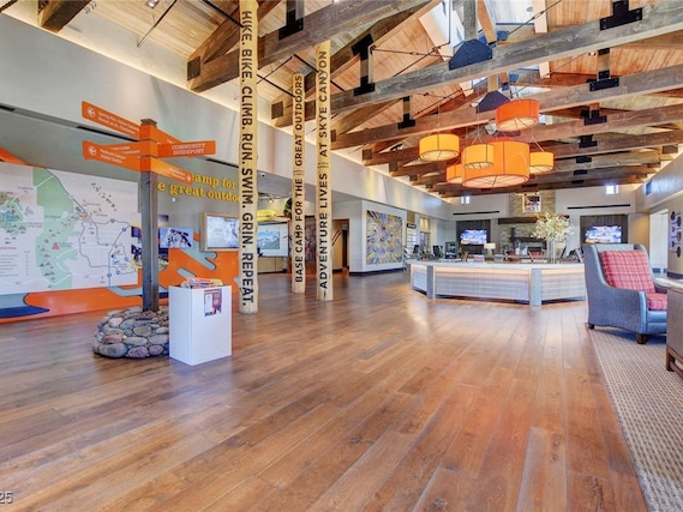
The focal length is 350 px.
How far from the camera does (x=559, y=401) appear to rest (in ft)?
8.06

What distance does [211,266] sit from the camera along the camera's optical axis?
767 centimetres

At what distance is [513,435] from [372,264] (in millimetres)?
11416

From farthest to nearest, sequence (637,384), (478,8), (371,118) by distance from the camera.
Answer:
(371,118) → (478,8) → (637,384)

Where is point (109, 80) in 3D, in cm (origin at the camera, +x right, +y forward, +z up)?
(-360, 531, 272)

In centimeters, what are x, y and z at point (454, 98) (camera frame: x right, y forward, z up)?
(302, 959, 424)

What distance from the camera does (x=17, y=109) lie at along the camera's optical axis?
4512 mm

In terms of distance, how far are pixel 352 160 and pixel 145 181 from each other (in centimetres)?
882

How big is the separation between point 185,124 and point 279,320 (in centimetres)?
427

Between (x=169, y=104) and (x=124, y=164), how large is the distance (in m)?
3.43

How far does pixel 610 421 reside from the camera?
2.16 metres

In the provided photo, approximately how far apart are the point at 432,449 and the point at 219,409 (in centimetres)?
133

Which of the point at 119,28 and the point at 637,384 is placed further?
the point at 119,28

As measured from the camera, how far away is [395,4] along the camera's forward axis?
4635mm

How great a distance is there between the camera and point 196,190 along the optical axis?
7.31 metres

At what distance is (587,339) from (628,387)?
1.60 metres

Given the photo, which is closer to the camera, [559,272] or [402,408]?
[402,408]

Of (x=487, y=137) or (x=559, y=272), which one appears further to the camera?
(x=487, y=137)

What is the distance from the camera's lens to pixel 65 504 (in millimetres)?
1379

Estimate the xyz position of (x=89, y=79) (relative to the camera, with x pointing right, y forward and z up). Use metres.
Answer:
(-3.74, 5.06, 2.61)

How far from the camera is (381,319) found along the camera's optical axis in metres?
5.20

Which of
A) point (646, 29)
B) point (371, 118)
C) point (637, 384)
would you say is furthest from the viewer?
point (371, 118)

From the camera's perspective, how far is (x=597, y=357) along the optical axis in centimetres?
347
